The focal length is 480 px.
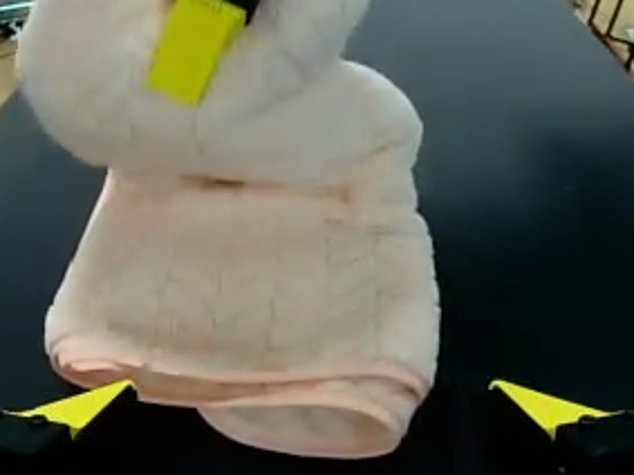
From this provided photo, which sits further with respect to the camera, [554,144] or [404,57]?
[404,57]

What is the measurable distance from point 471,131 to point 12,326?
0.357 m

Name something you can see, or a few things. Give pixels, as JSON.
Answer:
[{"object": "towel", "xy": [263, 292]}]

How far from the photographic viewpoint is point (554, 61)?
465 millimetres

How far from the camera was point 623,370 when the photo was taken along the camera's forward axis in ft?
0.768

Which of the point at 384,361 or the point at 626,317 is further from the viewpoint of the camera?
the point at 626,317

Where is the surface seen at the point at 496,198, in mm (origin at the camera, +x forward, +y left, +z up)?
(317, -126, 26)

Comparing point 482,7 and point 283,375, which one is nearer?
point 283,375

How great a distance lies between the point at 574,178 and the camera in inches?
13.33

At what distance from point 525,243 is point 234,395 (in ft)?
0.690

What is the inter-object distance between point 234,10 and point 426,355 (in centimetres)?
15.6

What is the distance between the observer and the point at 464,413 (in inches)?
8.67

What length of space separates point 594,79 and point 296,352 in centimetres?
47.0

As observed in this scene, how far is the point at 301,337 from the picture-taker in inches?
7.88

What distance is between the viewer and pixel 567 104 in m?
0.408

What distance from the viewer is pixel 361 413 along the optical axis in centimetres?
18.3

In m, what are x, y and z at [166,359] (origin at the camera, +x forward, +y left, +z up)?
(0.189, 0.063, -0.052)

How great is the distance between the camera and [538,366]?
0.778ft
